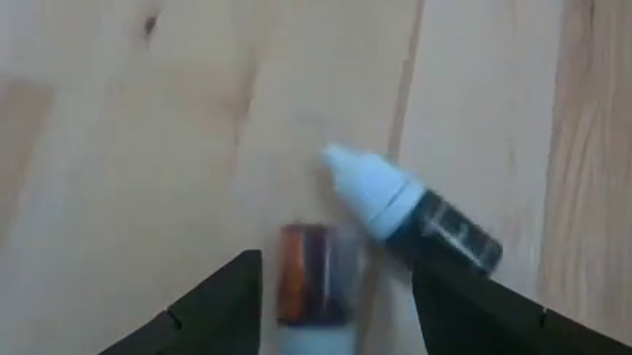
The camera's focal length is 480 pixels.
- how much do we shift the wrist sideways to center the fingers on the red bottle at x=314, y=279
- Left by 0.5 cm
